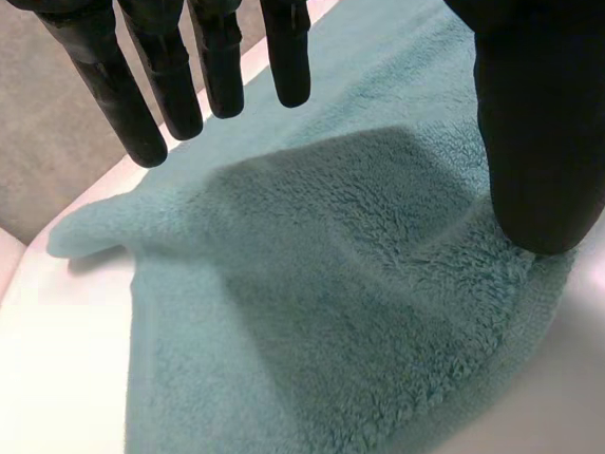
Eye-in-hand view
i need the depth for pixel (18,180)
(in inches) Maybe 23.8 inches.
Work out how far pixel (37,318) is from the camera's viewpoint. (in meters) About 0.373 meters.
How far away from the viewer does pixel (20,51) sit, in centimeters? Roughly 54.7 centimeters from the viewpoint.
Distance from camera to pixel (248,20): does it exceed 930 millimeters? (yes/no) No
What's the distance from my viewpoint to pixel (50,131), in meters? Approximately 0.596 meters.
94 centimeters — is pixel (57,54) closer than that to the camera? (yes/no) Yes
